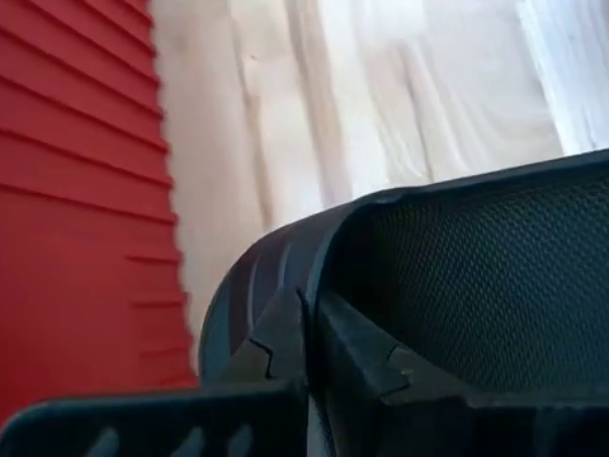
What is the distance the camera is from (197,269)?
1.020ft

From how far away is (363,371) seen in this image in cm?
6.5

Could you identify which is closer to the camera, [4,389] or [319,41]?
[4,389]

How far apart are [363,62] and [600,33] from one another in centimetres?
13.1

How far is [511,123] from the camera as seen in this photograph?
246 mm

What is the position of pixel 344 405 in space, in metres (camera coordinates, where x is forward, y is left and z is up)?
(0.077, -0.007, -0.033)

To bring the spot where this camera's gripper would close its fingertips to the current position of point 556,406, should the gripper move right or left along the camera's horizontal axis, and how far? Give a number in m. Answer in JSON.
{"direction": "right", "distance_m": 0.019}

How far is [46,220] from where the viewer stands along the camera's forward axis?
207mm

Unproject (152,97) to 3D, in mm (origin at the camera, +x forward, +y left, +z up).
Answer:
(331, 125, 108)

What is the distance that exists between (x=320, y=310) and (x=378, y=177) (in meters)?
0.191

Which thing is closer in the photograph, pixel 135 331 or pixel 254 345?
pixel 254 345

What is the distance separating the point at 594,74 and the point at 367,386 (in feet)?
0.821

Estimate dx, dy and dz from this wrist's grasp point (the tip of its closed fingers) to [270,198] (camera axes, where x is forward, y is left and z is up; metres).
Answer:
(0.187, 0.027, 0.042)

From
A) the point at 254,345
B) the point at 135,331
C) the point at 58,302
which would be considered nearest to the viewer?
the point at 254,345

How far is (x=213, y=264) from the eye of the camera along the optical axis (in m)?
0.307

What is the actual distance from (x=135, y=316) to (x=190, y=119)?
167mm

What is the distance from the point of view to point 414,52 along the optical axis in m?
0.274

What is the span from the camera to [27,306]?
7.34 inches

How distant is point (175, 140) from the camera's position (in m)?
0.337

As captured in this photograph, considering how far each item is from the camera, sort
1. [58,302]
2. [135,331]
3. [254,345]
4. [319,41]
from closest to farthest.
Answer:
[254,345], [58,302], [135,331], [319,41]

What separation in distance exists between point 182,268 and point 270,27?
20.0 centimetres

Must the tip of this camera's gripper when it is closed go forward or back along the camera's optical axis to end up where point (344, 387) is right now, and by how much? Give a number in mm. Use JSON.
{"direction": "back", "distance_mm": 34}

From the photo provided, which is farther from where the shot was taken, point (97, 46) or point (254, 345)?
point (97, 46)

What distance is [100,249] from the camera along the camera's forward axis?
23.9cm

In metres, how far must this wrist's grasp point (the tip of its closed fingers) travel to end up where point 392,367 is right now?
0.046

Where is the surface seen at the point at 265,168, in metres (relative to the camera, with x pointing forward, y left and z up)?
(0.302, 0.029, 0.044)
